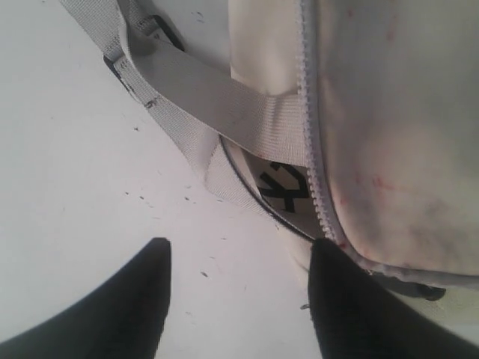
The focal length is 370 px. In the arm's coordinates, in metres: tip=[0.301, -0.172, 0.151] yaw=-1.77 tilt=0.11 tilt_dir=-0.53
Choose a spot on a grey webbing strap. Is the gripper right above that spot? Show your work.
Grey webbing strap: pixel (210, 98)
Going straight down, the gripper lands at: (234, 172)
Offset right in the image: about -0.015 m
Offset up in the image: about 0.042 m
Image right, in the arm's axes = (cos(yaw), sin(yaw)) = (cos(-1.77), sin(-1.77)) = (-0.198, -0.980)
Image up, in the arm's axes = (-sin(yaw), cos(yaw)) = (0.980, -0.198)
Move = offset right * image right + offset up * image up = -0.015 * (-0.198, -0.980) + 0.042 * (0.980, -0.198) = (0.044, 0.006) m
Target = tip + move = (0.301, -0.172) + (0.044, 0.006) = (0.345, -0.166) m
Length of the move = sqrt(0.044^2 + 0.006^2) = 0.044 m
Lined up (within 0.02 m)? 0.044 >= 0.02, so no
